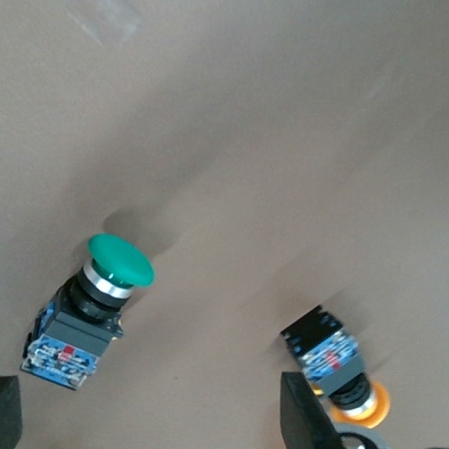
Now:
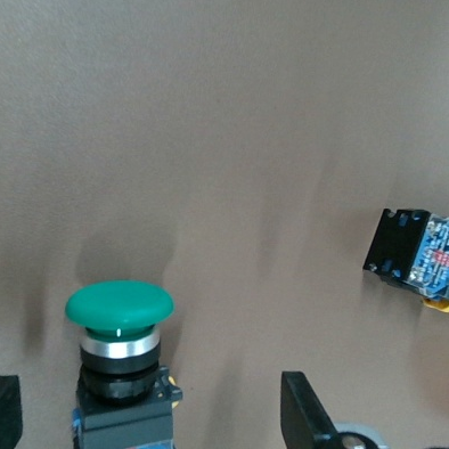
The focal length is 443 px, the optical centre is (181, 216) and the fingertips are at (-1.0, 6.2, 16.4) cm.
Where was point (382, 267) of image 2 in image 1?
[292, 339]
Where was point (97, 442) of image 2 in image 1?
[56, 330]
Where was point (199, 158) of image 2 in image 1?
[226, 200]
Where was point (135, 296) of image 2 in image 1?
[134, 261]
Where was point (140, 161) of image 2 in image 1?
[189, 178]
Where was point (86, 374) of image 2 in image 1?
[75, 286]
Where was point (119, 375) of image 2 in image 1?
[94, 300]
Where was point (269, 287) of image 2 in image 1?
[214, 305]
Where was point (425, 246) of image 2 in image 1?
[325, 345]
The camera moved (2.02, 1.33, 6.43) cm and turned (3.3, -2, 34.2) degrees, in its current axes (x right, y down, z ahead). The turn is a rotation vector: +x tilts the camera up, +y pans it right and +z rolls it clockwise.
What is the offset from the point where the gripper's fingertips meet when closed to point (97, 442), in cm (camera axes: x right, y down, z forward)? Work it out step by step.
Same point in image 1: (56, 330)
Lens distortion: small
Without the rotation = (56, 330) rotated by (-3.3, 2, -34.2) degrees = (163, 403)
Parallax in x = 163 − 97 = 66 px
Pixels from centre = 163 − 181 = -18 px
Depth = (focal length × move right − pixels from centre × move ahead) / parallax = (443 × 2.02 − (-18) × 6.43) / 66 = (894.86 − (-115.74)) / 66 = 1010.6 / 66 = 15.3 cm
Right of the camera = (x − centre x) × depth / focal length = (97 − 181) × 15.3 / 443 = -2.9 cm
Down from the camera = (y − centre y) × depth / focal length = (442 − 216) × 15.3 / 443 = 7.8 cm
From the fingertips = (right, down, depth) − fingertips = (-2.9, 7.8, 15.3) − (-1.0, 6.2, 16.4) = (-1.9, 1.6, -1.1) cm
If I closed now, would that point be between the fingertips? maybe
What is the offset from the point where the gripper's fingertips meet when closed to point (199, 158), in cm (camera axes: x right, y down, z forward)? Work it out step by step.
Same point in image 1: (226, 200)
Lens distortion: small
Without the rotation = (226, 200) rotated by (-3.3, 2, -34.2) degrees = (231, 197)
Parallax in y = 197 − 158 = 39 px
Pixels from centre = 197 − 216 = -19 px
Depth = (focal length × move down − pixels from centre × move ahead) / parallax = (443 × 1.33 − (-19) × 6.43) / 39 = (589.19 − (-122.17)) / 39 = 711.36 / 39 = 18.2 cm
Right of the camera = (x − centre x) × depth / focal length = (199 − 181) × 18.2 / 443 = 0.7 cm
Down from the camera = (y − centre y) × depth / focal length = (158 − 216) × 18.2 / 443 = -2.4 cm
From the fingertips = (right, down, depth) − fingertips = (0.7, -2.4, 18.2) − (-1.0, 6.2, 16.4) = (1.7, -8.6, 1.8) cm
If I closed now, would that point be between the fingertips? no
